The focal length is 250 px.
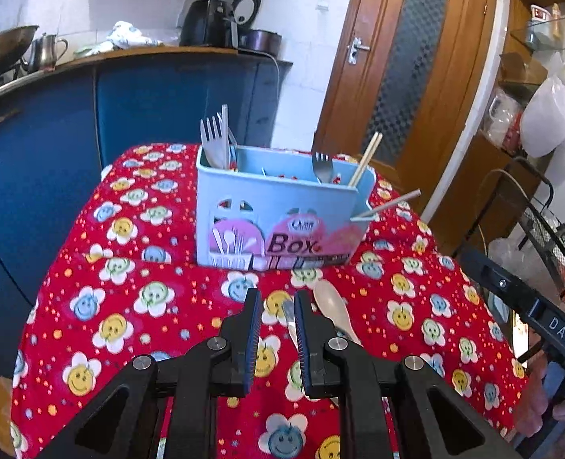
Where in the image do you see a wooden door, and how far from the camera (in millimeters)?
(410,66), 1048 millimeters

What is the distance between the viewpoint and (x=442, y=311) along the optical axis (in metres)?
0.25

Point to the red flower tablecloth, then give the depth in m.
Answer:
(126,278), 0.209 m

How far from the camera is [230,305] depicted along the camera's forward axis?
220 mm

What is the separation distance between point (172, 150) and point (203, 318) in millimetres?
370

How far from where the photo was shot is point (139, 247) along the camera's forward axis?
253 mm

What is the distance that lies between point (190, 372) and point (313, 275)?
0.21 m

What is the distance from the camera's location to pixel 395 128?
1296 millimetres

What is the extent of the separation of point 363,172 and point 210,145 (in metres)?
0.18

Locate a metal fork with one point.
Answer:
(322,166)

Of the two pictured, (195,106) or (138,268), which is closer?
(138,268)

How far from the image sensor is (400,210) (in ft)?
1.42

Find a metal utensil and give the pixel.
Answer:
[290, 318]

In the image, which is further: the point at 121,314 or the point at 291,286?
the point at 291,286

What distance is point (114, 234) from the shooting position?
0.808ft

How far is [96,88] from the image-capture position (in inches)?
15.54

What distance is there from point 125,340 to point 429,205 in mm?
1712

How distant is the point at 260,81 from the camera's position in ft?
3.64

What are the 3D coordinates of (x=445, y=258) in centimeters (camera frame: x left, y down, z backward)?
(-26.9, 4.6, -34.2)

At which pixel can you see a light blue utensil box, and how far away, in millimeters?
(282, 214), 220 millimeters

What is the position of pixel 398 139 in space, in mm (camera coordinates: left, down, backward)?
(-714, -554, -1324)

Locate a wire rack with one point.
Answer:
(546, 230)

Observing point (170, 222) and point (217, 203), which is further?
point (170, 222)
